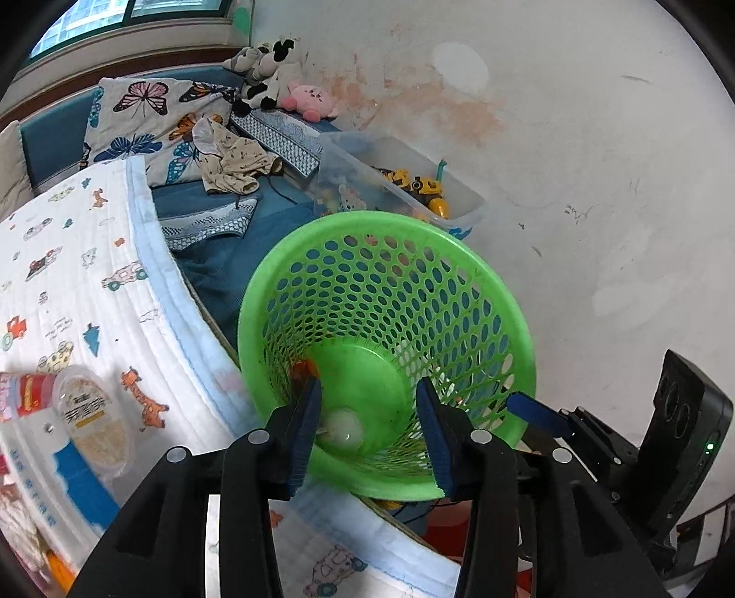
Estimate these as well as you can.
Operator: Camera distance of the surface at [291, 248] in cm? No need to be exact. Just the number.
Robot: 23
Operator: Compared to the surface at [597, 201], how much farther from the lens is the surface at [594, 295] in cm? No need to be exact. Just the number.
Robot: 11
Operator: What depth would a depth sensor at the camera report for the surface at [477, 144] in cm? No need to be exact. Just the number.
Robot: 66
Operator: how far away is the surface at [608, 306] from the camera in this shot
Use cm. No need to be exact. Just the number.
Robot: 61
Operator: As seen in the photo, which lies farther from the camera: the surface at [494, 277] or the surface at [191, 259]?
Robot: surface at [191, 259]
